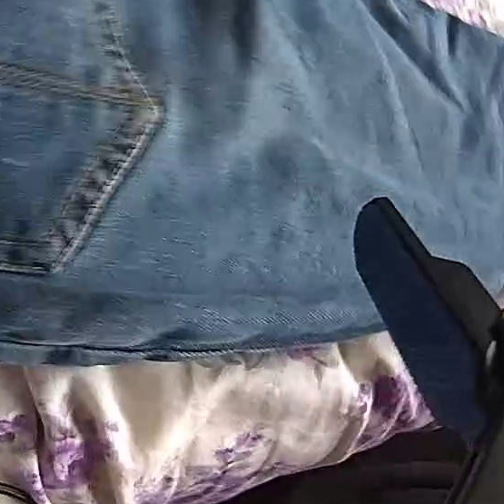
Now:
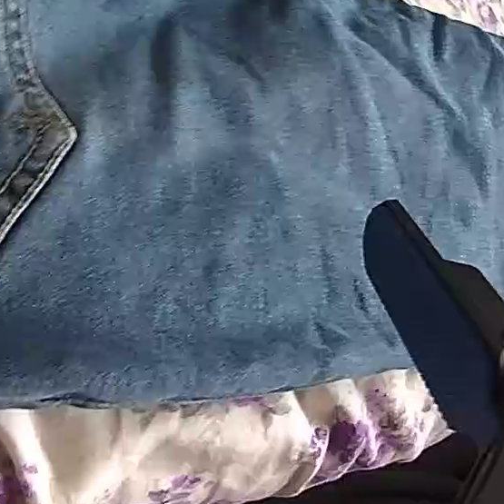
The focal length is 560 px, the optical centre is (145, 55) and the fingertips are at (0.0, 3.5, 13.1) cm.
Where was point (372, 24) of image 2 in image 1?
[404, 20]
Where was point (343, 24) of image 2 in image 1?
[376, 20]
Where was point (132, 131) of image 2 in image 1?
[205, 113]
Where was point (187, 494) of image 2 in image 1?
[249, 454]
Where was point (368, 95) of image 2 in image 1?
[393, 89]
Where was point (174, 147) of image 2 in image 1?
[241, 128]
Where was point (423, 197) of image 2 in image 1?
[442, 178]
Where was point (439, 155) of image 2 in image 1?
[453, 143]
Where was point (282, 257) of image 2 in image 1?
[335, 227]
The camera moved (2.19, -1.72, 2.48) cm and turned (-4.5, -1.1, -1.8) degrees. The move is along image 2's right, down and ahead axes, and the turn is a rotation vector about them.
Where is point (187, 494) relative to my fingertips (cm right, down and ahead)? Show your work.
Match in image 1: (249, 454)
Lens distortion: too large to triangulate
Depth by eye ~ 14.2 cm
Right of the camera ~ 1.4 cm
Down from the camera ~ 14.5 cm
From the fingertips = (right, down, depth) - fingertips = (1.4, 14.5, 14.2) - (0.0, 3.5, 13.1) = (1.4, 11.0, 1.1) cm
Between the fingers? no
